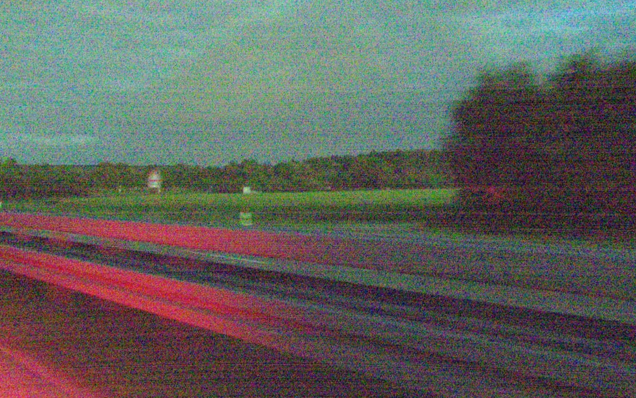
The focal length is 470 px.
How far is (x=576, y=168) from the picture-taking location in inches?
688

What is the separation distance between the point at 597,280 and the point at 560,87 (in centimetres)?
1052

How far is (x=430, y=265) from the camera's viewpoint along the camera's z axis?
41.8 ft

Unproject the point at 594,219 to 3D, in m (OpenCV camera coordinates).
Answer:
(9.94, 0.70, 17.80)

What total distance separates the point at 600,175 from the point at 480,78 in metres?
5.95

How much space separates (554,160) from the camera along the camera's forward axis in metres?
18.4

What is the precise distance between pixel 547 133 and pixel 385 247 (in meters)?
7.27

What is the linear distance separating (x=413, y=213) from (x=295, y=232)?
1177cm

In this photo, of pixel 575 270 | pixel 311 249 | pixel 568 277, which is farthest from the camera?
pixel 311 249

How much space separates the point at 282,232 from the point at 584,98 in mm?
12393

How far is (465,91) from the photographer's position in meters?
20.1

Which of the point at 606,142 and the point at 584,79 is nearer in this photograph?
the point at 606,142

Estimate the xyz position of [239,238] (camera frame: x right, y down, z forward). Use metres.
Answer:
(-3.48, 1.66, 20.16)

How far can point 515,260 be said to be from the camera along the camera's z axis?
45.6 feet

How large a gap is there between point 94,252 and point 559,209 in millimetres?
16716

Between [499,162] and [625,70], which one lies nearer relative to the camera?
[625,70]

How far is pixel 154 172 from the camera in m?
25.4

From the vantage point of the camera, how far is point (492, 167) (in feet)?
64.6

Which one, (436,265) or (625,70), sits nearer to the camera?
(436,265)

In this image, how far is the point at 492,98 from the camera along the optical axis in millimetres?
19310

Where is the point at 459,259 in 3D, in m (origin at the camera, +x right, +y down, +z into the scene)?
(4.17, 1.74, 14.31)

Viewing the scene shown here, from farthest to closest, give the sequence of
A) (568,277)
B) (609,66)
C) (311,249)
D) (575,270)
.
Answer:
(609,66) → (311,249) → (575,270) → (568,277)

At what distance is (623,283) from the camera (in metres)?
10.4
